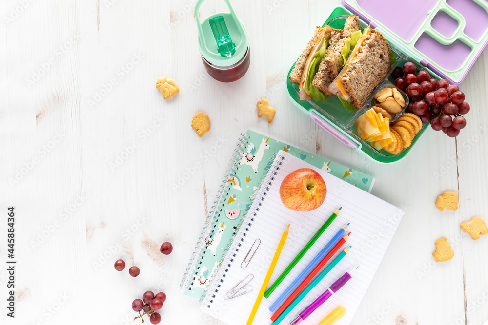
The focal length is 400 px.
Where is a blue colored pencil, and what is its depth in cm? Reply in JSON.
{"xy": [309, 268], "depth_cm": 60.5}
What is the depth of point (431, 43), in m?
0.579
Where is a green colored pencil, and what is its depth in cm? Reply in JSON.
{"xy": [301, 253], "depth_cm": 60.4}
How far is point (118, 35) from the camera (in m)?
0.627
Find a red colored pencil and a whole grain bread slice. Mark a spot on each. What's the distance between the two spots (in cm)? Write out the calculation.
Red colored pencil: at (310, 277), depth: about 60.0 cm
Whole grain bread slice: at (334, 55), depth: about 53.3 cm
Gap across the image: about 31.2 cm
Depth gap = 60.0 - 53.3 = 6.7 cm
Total distance = sqrt(gap across the image^2 + depth gap^2) = sqrt(31.2^2 + 6.7^2) = 31.9 cm
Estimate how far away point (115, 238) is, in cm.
63.0
